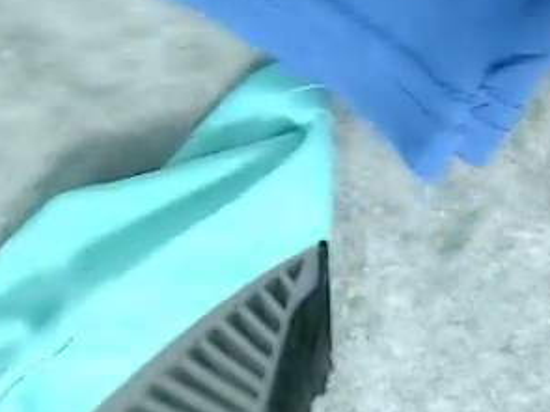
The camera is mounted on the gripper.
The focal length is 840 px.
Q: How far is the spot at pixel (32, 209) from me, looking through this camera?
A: It's roughly 242 mm from the lens.
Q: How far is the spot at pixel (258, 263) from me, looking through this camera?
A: It's roughly 213 mm from the lens.
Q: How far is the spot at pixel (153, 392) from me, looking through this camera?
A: It's roughly 101 mm from the lens.
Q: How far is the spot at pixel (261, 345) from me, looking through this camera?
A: It's roughly 109 mm from the lens.
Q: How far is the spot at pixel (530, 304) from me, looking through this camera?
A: It's roughly 218 mm from the lens.
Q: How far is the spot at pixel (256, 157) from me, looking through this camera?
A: It's roughly 203 mm from the lens.
